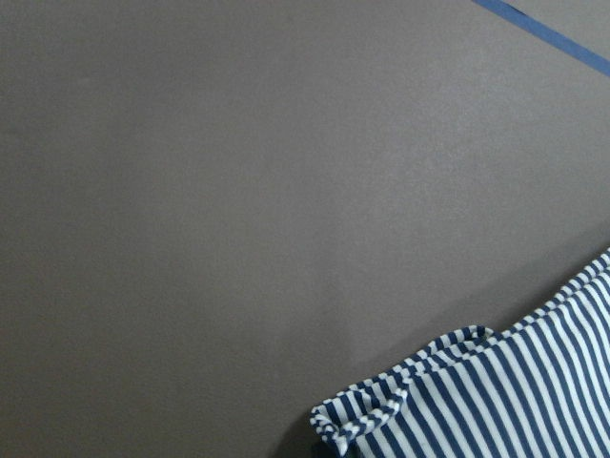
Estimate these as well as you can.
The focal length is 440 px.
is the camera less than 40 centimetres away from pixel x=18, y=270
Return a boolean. True
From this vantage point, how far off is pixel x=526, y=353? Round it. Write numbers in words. Nineteen centimetres
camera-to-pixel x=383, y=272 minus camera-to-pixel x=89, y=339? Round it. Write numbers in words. Three centimetres
